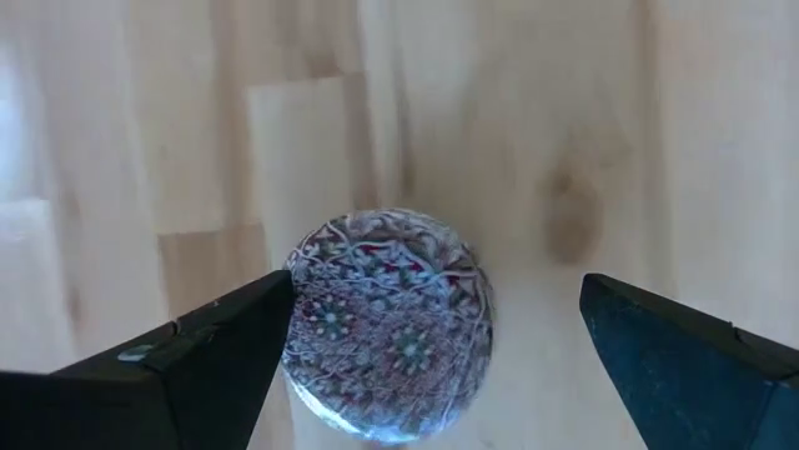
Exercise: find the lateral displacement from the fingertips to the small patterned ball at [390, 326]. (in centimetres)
left 1.3cm
